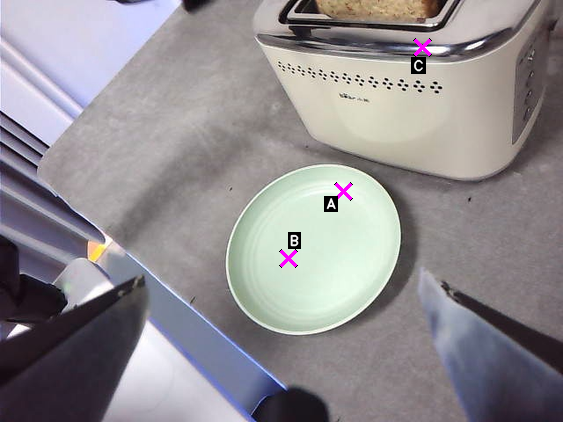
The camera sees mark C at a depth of 11.1 in.
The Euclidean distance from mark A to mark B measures 4.0 in.
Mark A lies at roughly 18.1 in from the camera.
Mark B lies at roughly 17.7 in from the camera.
